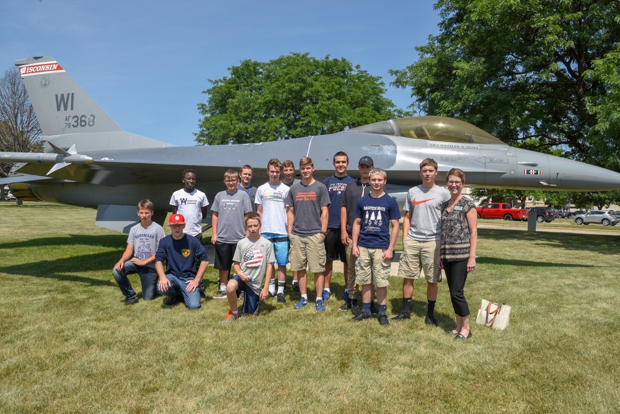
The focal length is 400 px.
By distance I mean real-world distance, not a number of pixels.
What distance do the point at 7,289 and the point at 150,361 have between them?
428 cm

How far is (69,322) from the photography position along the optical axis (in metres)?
4.72

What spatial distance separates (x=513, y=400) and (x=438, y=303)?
2.64 metres

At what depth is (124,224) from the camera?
32.3 feet

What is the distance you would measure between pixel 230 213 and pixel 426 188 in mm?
2753

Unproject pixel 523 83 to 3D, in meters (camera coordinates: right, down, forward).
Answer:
(8.89, -5.15, 16.47)

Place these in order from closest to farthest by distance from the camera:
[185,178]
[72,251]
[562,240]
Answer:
[185,178]
[72,251]
[562,240]

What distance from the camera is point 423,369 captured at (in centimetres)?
350

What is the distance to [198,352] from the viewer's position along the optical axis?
12.6 feet

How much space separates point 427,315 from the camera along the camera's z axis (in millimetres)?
4797

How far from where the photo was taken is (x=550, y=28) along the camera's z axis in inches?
552

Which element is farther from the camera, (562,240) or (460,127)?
(562,240)

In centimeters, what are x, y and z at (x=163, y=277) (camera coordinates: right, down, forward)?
(-193, 94, 523)

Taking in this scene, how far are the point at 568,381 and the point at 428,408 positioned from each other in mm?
1333

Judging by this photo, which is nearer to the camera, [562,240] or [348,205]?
[348,205]

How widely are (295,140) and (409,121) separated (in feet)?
8.46

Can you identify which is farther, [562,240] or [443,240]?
[562,240]

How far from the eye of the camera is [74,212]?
31.9 meters

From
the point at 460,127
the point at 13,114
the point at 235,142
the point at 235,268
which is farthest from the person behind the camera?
the point at 13,114

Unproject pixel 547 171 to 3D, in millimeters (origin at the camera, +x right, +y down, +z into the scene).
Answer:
(4781, -704, 7953)

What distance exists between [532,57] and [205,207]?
14.5m

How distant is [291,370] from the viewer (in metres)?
3.46

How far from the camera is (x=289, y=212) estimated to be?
5.48m
